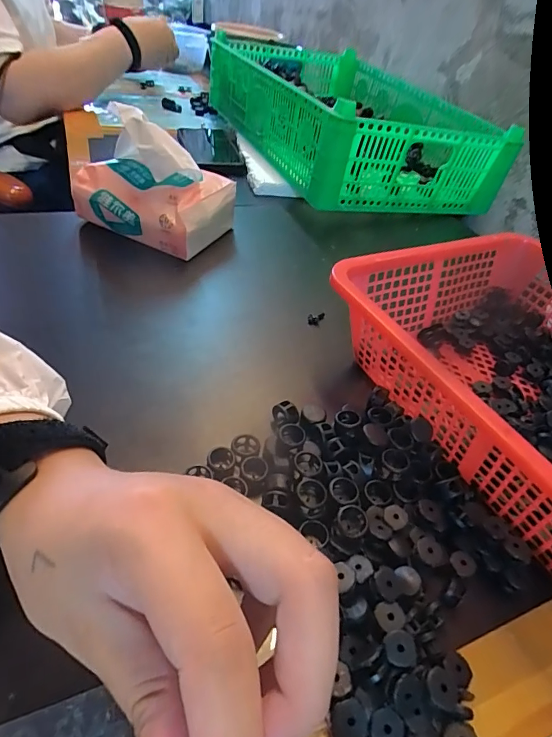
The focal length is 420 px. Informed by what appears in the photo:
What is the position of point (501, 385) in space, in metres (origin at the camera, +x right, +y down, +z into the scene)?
(0.170, 0.013, 0.316)

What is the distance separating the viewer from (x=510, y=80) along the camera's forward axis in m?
0.599

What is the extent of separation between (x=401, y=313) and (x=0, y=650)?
32.2cm

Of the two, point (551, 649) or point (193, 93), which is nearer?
point (551, 649)

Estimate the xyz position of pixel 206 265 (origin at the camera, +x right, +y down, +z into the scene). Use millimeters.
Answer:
(-69, -103, 417)

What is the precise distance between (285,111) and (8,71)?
427 millimetres

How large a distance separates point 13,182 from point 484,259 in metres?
0.697

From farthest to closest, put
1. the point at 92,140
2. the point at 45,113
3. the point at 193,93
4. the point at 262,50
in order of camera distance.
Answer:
the point at 193,93 > the point at 262,50 > the point at 45,113 > the point at 92,140

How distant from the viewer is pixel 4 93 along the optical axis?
64.0 cm

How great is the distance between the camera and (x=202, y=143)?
706 mm

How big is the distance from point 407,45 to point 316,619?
0.952m

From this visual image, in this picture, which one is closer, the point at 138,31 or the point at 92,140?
the point at 92,140

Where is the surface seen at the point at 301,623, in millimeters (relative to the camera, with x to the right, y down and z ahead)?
(6, 66, 108)

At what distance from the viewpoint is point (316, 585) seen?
0.111 metres

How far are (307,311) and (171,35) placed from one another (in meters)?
0.720

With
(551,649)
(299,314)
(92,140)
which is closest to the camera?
(551,649)

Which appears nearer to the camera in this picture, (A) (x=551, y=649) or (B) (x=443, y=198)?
(A) (x=551, y=649)

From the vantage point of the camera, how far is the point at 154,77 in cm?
92.3

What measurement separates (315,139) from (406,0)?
1.739 feet

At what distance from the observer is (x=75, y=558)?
0.405 feet

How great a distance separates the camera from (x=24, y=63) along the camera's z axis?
24.03 inches

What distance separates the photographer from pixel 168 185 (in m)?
0.395

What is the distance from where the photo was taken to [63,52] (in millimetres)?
653
